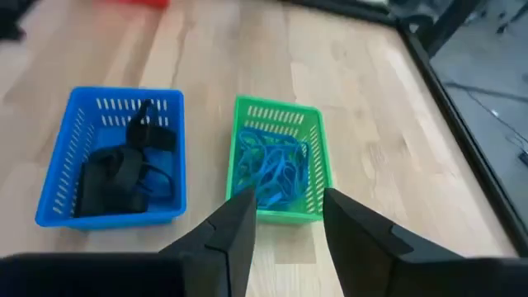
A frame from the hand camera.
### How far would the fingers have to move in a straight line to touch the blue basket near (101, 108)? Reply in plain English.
Right now, the blue basket near (101, 108) is 286 mm from the gripper tips.

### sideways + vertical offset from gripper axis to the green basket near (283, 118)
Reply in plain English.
The sideways and vertical offset from the gripper's axis to the green basket near (283, 118) is 15 mm right and 33 mm down.

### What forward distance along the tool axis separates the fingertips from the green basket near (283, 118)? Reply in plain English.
Ignoring sideways offset, the green basket near (283, 118) is ahead of the fingertips along the tool axis by 252 mm.

